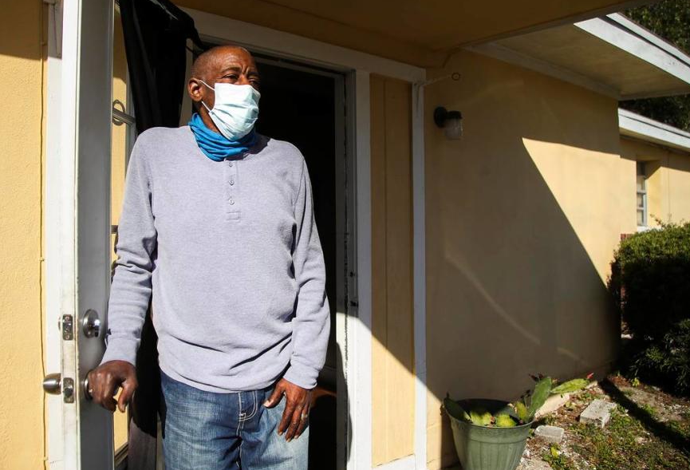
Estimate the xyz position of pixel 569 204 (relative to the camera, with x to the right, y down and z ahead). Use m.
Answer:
(2.19, -0.30, 5.25)

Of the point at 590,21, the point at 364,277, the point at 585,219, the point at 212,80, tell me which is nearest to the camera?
the point at 212,80

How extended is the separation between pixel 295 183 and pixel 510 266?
123 inches

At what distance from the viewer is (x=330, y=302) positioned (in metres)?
4.67

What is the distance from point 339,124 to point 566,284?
306 centimetres

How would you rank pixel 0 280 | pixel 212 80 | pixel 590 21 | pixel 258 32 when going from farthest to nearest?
pixel 590 21 → pixel 258 32 → pixel 0 280 → pixel 212 80

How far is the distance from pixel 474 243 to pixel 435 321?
0.71 meters

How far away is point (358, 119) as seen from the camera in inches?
128

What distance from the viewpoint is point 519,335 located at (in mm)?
4528

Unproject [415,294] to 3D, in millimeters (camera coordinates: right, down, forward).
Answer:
(466, 398, 3568)

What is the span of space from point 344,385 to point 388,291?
0.65 metres

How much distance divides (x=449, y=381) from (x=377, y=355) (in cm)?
78

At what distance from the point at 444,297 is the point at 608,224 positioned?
119 inches

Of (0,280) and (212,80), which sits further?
(0,280)

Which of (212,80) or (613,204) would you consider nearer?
(212,80)

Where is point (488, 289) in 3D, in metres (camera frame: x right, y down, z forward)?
(1.12, 0.42, 4.21)

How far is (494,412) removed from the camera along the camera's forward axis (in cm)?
374

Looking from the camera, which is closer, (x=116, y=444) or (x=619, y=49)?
(x=116, y=444)

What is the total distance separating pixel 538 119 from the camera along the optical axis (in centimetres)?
482

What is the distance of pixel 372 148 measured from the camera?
11.0 ft

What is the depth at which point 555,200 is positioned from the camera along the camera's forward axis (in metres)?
5.00

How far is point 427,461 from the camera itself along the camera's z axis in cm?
367

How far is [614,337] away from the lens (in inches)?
236
